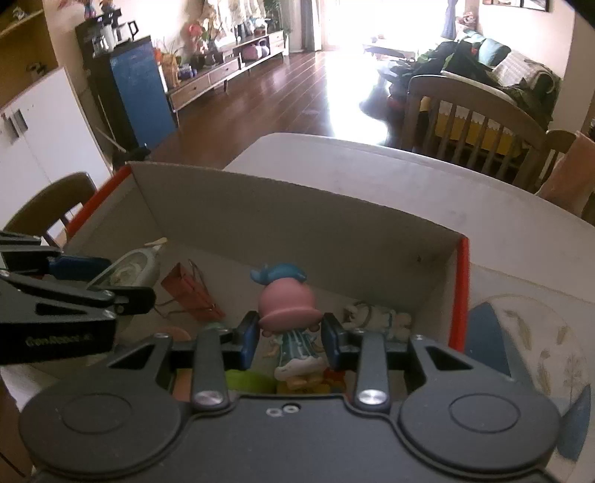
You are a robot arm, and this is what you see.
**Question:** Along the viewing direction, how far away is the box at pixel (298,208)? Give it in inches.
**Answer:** Approx. 7.4 in.

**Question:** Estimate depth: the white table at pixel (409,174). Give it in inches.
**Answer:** Approx. 13.8 in.

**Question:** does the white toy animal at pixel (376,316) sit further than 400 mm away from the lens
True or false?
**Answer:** False.

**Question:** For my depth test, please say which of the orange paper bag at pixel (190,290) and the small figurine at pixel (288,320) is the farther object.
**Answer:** The orange paper bag.

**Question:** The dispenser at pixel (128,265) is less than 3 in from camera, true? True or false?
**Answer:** False.

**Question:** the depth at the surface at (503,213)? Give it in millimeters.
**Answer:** Approx. 302 mm.

